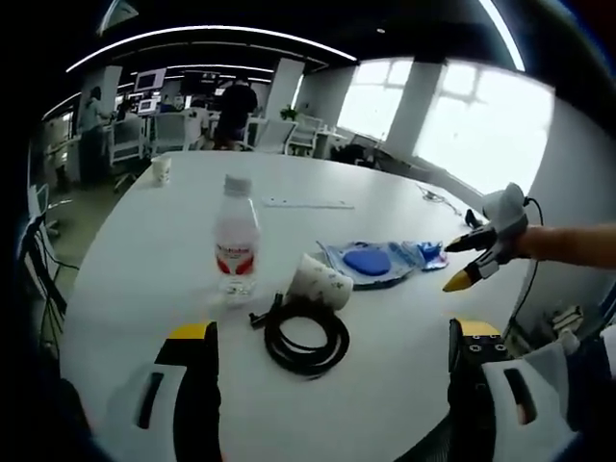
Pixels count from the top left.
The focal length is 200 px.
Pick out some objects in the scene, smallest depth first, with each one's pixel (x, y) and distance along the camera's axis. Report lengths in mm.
clear plastic bottle: [237, 230]; 197 mm
coiled black cable: [307, 361]; 211 mm
white patterned paper cup: [314, 280]; 262 mm
blue wet wipes pack: [370, 265]; 399 mm
white patterned paper cup: [161, 165]; 418 mm
blue wet wipes pack: [427, 256]; 497 mm
white ruler: [274, 202]; 542 mm
white office chair: [274, 138]; 1977 mm
green potted plant: [287, 113]; 3039 mm
white office chair: [304, 137]; 3064 mm

